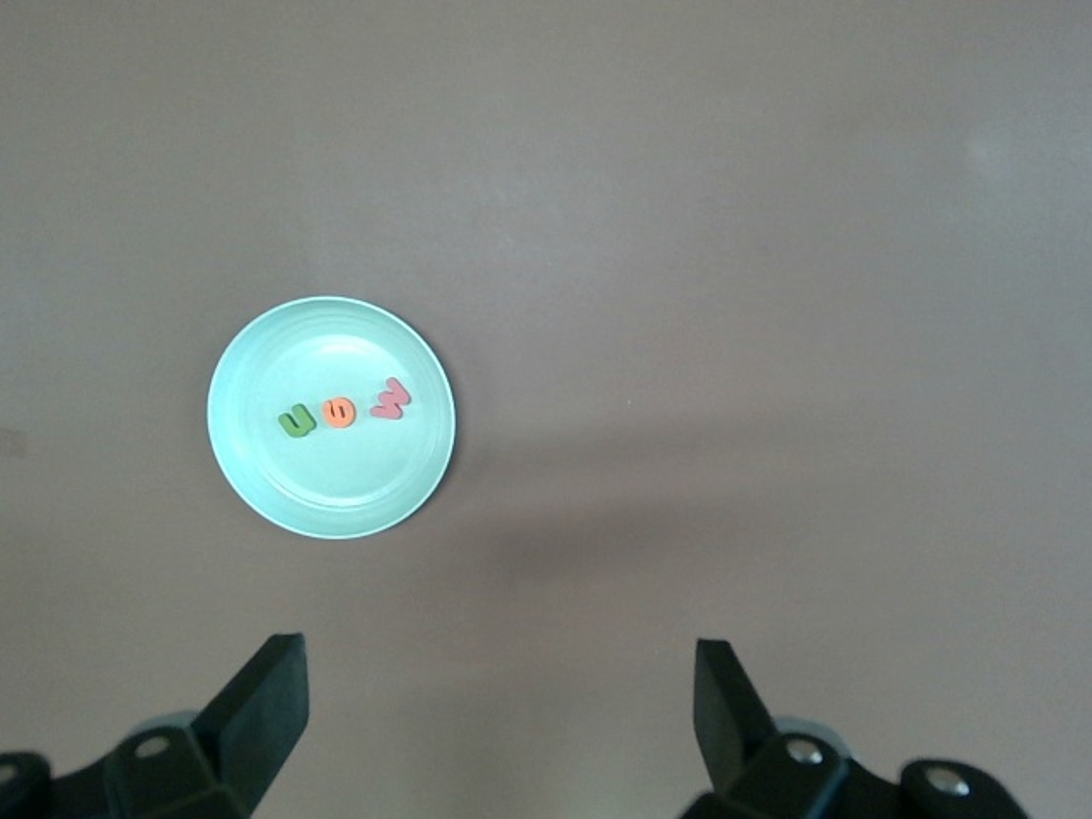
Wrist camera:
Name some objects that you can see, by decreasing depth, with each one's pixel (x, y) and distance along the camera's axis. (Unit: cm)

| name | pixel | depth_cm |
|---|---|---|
| turquoise plate | [330, 417] | 54.7 |
| orange letter | [340, 412] | 54.6 |

